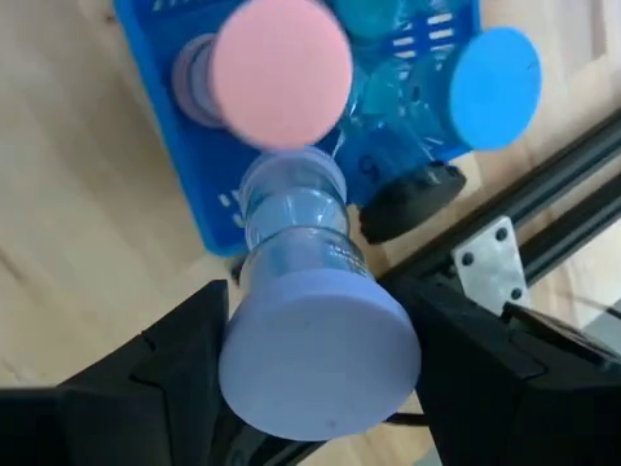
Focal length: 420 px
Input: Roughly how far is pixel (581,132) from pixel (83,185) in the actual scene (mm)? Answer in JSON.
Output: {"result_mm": 347}
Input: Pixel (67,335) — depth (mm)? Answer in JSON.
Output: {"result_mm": 222}
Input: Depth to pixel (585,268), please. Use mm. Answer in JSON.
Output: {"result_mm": 369}
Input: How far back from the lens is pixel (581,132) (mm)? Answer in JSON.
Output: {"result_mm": 331}
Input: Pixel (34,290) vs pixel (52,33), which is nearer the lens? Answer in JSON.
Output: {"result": "pixel (52,33)"}
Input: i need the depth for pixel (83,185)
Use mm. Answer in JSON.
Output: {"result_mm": 203}
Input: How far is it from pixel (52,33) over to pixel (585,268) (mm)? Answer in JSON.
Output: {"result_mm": 413}
